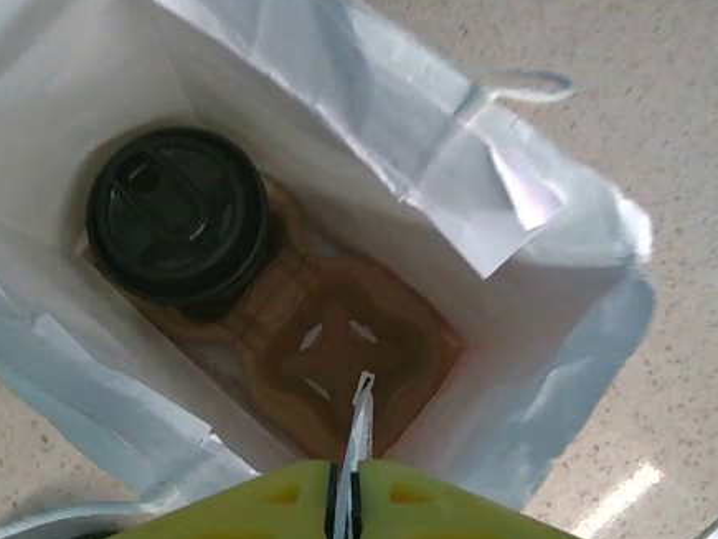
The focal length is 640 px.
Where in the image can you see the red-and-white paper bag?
[352,93]

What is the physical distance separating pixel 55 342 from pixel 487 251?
0.447 ft

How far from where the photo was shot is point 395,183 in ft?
0.708

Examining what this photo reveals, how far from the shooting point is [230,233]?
0.982 feet

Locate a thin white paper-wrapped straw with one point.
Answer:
[357,431]

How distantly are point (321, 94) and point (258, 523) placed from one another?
166 mm

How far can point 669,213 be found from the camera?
450 mm

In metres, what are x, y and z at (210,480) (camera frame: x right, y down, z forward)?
(-0.040, 0.057, 0.172)

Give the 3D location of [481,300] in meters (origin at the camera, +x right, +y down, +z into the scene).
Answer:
(0.057, 0.015, 0.306)

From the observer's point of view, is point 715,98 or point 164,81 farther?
point 715,98

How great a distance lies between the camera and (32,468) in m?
0.390

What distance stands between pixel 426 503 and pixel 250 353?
318 mm

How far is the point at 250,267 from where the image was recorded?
0.312 metres

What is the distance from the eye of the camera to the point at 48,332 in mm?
193

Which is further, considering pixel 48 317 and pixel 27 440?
pixel 27 440

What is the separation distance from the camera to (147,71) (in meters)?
0.296

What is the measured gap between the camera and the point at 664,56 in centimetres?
47.5

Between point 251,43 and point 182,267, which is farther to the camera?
point 182,267

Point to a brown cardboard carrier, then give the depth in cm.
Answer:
(345, 330), 41.6 cm

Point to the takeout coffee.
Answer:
(177, 215)

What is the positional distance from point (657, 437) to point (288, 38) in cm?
35.3
